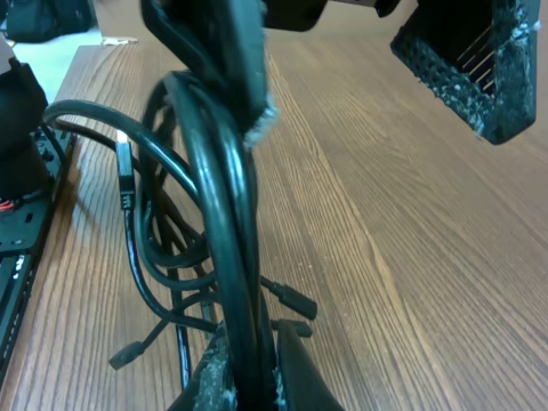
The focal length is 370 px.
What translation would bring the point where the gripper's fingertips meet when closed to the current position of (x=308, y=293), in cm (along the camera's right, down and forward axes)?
(3.7, 5.6, 28.4)

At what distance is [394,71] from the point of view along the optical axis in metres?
0.84

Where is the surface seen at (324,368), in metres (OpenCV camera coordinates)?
(0.044, 0.142, 0.324)

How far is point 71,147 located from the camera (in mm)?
525

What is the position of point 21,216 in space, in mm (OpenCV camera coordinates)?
(-279, 12, 402)

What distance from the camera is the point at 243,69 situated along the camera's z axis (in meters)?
0.08

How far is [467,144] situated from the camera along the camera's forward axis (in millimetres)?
621

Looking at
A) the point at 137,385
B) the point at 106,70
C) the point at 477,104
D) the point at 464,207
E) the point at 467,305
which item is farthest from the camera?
the point at 106,70

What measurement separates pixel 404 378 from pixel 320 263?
0.457ft

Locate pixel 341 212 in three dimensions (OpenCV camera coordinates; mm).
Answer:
(86, 9, 473)

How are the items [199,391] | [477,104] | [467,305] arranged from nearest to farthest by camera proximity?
[199,391], [477,104], [467,305]

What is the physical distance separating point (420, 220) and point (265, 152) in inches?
9.48

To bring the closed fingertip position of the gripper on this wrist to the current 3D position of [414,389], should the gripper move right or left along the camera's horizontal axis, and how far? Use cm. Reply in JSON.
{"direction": "right", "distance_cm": 12.1}

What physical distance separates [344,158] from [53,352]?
437 mm

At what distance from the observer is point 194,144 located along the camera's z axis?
0.225ft

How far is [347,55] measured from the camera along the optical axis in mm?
894

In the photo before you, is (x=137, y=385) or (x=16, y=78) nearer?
(x=137, y=385)

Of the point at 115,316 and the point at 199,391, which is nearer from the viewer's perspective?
the point at 199,391

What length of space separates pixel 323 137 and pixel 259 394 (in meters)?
0.56

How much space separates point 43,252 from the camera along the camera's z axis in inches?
15.52

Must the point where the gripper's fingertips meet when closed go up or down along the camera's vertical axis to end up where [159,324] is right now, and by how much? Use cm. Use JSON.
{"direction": "down", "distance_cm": 7.5}

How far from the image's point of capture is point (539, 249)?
0.45 metres

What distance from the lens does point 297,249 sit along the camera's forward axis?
1.390 feet

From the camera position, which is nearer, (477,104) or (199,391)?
(199,391)

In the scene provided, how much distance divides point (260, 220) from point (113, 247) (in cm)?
17.0

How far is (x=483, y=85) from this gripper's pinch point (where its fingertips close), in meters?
0.11

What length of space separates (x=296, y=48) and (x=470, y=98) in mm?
845
